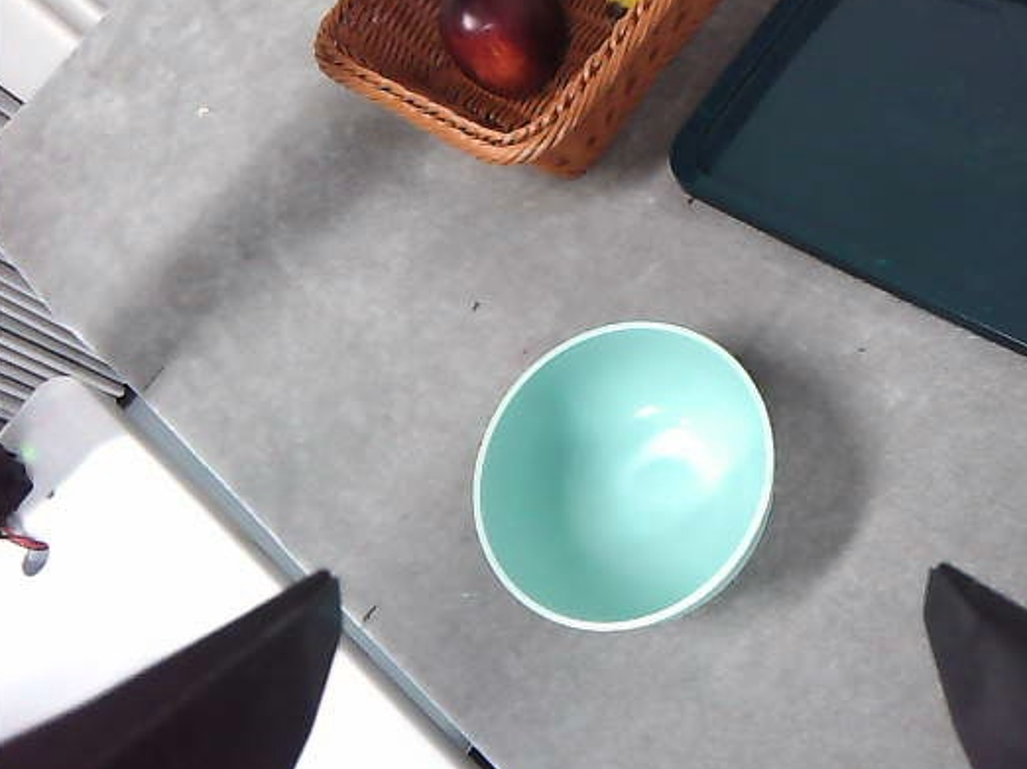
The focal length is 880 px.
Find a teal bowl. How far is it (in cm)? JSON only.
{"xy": [624, 474], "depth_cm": 38.8}
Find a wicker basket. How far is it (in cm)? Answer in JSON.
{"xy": [378, 46], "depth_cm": 50.9}
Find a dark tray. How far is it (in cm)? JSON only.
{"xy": [1014, 150], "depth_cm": 38.0}
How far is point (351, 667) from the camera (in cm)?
40.1
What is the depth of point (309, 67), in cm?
58.3
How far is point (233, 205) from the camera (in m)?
0.556
